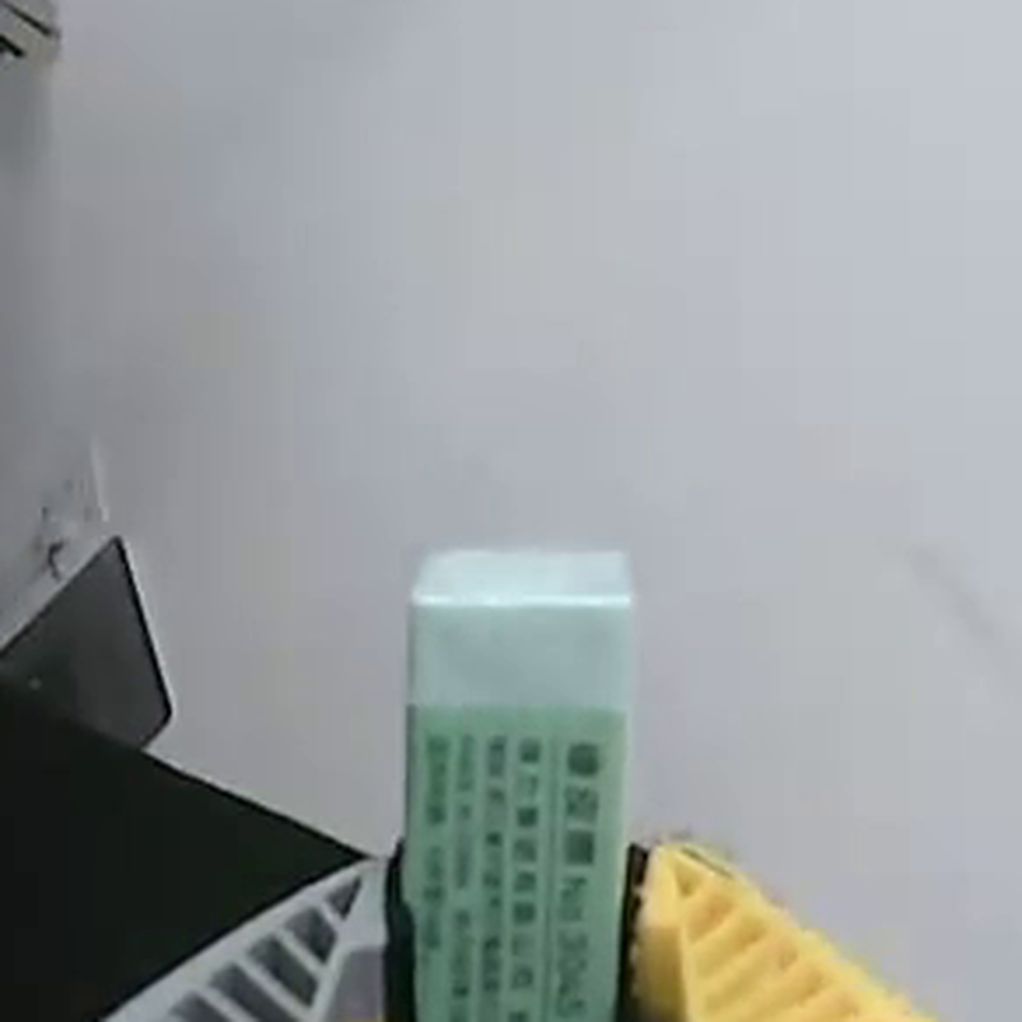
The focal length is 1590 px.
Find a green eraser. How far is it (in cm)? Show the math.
Position in the image: (512, 939)
Endpoints: (413, 932), (622, 939)
Span in the image = √((622 − 413)² + (939 − 932)²) = 209 px
Actual span ≈ 1.6 cm
Depth = focal length × actual span / span in the image = 1590 × 1.6 / 209 = 12.2 cm
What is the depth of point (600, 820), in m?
0.123
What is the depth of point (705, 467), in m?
0.965
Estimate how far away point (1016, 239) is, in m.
0.885
